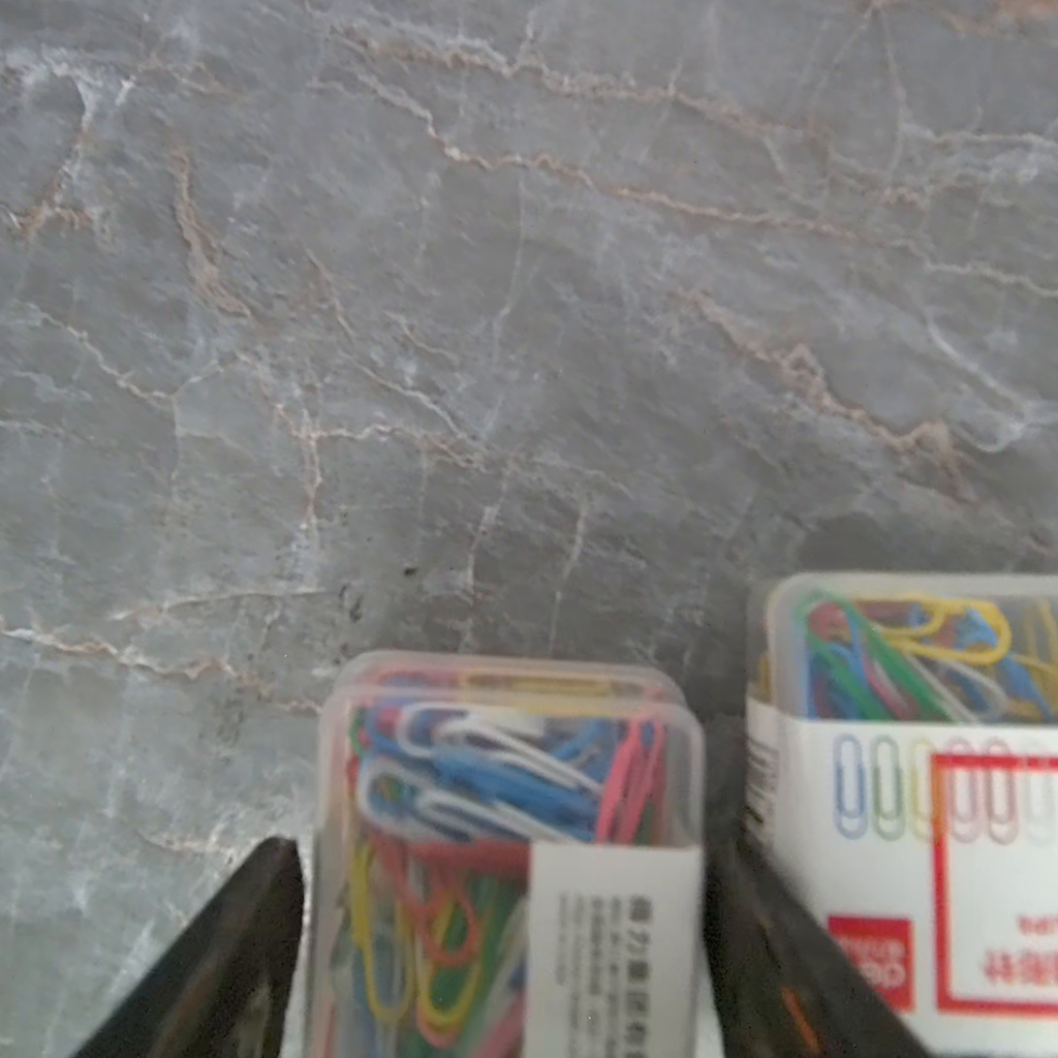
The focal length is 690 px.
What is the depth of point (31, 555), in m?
0.118
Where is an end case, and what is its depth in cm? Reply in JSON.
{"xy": [488, 766], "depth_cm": 8.1}
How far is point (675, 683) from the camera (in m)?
0.111
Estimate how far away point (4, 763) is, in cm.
11.6
